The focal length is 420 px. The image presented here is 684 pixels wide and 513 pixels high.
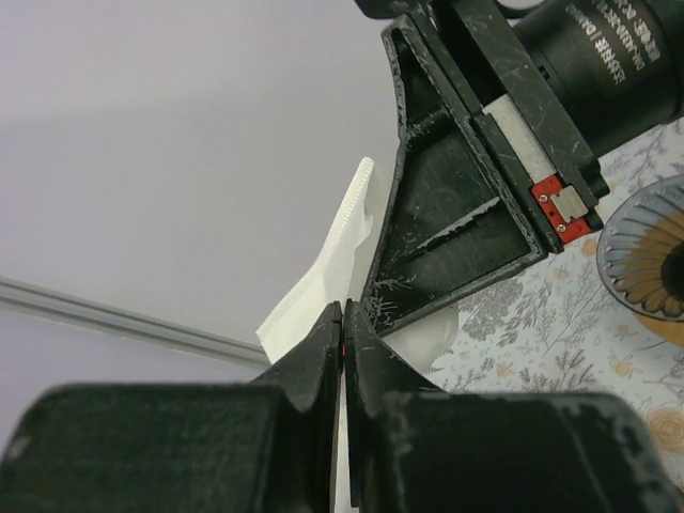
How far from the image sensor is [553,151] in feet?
0.40

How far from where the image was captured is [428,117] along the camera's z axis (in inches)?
5.91

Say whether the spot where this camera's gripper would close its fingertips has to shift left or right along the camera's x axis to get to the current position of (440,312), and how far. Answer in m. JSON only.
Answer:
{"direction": "right", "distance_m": 0.040}

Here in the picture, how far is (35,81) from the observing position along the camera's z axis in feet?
1.60

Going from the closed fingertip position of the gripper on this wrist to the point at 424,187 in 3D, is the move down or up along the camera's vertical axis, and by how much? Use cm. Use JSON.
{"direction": "up", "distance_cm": 4.6}

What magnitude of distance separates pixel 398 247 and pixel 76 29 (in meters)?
0.52

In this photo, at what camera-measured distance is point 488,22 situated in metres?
0.13

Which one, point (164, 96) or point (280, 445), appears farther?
point (164, 96)

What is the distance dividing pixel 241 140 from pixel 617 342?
1.747 feet

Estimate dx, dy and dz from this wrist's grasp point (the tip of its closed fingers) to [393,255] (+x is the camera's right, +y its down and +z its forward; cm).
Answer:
(2.0, -2.0, 1.8)

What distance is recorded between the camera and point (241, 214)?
2.142 ft

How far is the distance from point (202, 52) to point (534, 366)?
56.8 centimetres

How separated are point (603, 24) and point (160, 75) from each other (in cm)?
53.3

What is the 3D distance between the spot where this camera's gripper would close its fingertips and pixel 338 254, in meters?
0.02

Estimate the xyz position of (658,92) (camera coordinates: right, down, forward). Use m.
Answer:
(0.094, -0.050, 0.126)

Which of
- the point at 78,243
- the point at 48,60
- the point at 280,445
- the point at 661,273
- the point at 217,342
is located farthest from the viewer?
the point at 217,342

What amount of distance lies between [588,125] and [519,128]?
0.02m

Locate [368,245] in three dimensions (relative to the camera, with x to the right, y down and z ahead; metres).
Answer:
(0.008, -0.005, 0.169)

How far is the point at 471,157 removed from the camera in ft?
0.49

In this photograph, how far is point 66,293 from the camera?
0.62 metres

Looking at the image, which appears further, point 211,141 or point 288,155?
point 288,155

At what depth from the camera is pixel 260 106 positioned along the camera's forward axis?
1.904ft

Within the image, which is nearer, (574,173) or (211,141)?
(574,173)

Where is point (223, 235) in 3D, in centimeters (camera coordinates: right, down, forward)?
(-19.7, -3.5, 66.2)

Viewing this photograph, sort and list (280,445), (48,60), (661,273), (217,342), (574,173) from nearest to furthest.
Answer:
(280,445)
(574,173)
(661,273)
(48,60)
(217,342)

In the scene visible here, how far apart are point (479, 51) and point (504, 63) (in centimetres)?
1.2

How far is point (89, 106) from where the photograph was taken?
51.7cm
